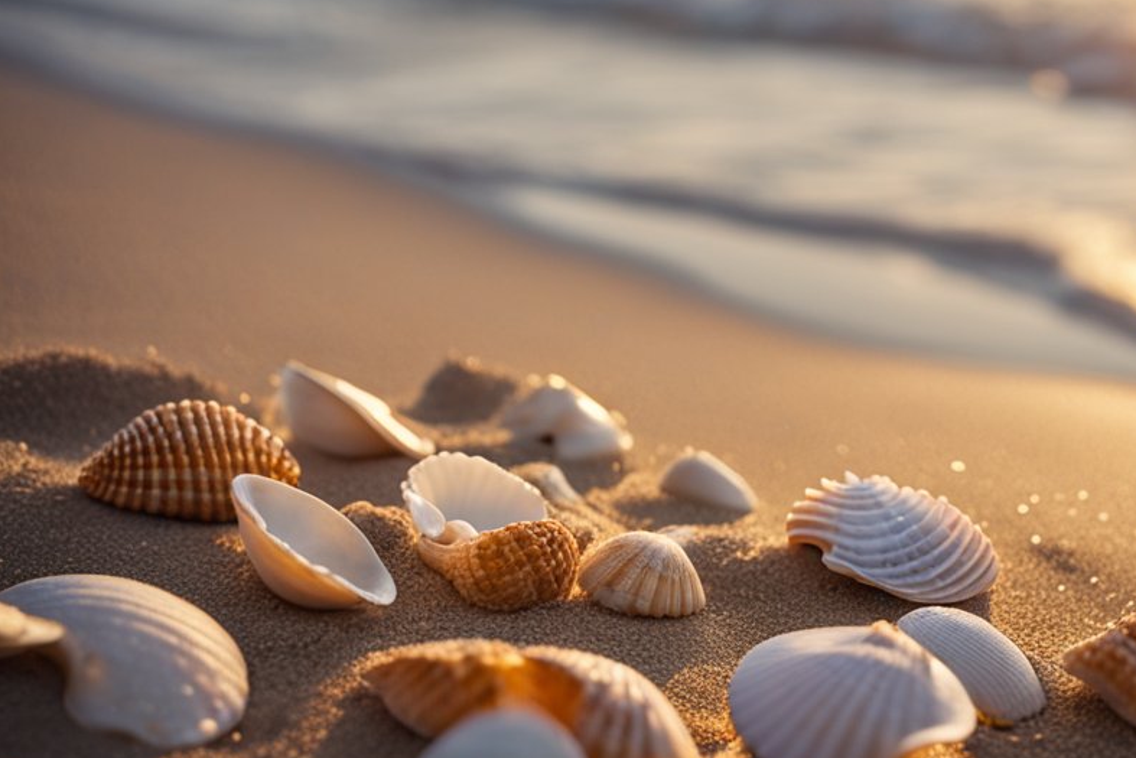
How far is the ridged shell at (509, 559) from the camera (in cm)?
53.5
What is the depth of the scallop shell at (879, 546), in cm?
57.8
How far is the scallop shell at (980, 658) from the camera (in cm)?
52.2
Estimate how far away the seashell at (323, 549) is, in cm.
53.4
